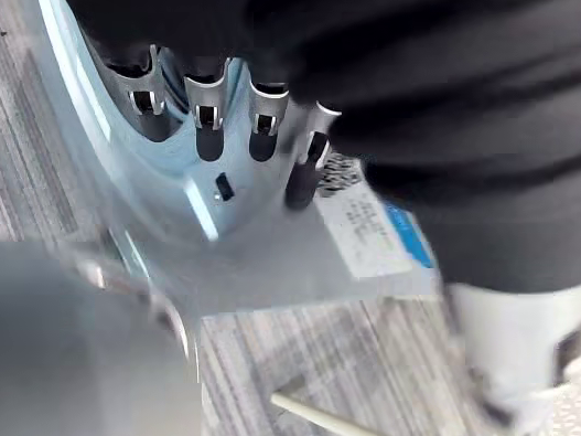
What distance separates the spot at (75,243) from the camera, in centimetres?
54.2cm

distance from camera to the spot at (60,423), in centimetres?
9.6cm

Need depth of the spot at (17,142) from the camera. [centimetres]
54.6cm

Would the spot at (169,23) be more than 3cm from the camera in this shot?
yes

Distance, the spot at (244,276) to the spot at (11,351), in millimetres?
167mm

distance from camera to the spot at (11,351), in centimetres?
9.6cm

